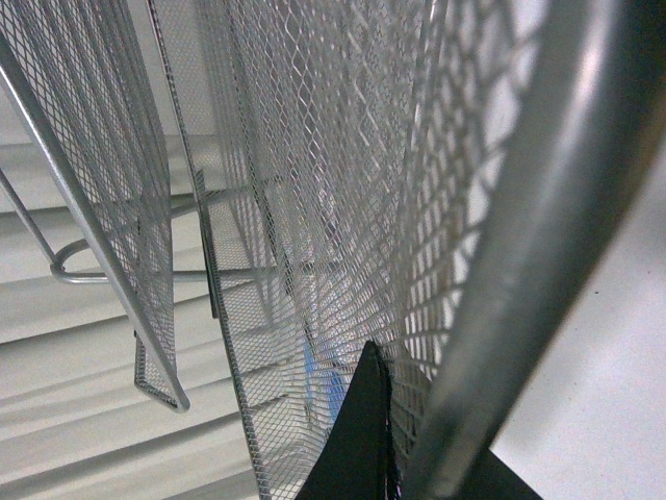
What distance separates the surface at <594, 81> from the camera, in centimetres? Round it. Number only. 9
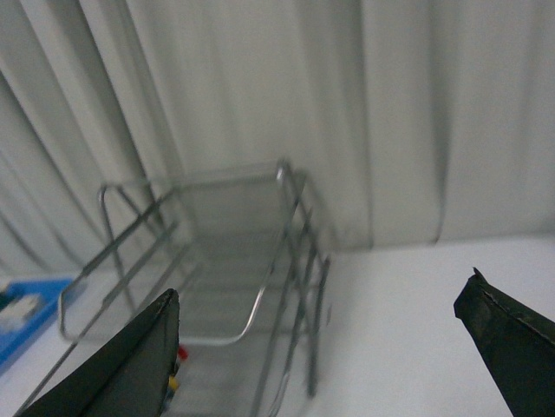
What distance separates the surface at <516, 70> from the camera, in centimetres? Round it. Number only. 44
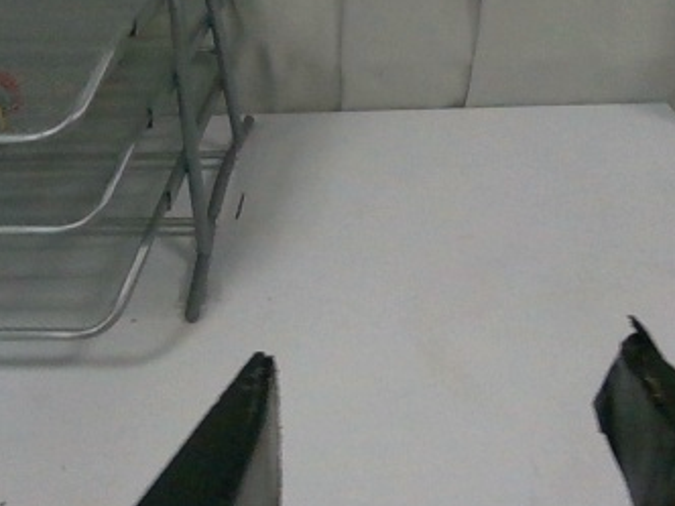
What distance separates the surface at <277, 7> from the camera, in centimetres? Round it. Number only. 68
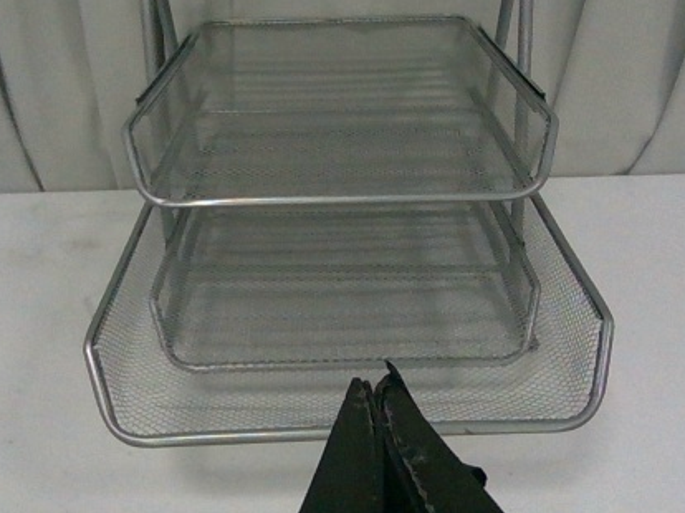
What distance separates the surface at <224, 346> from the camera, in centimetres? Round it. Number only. 51
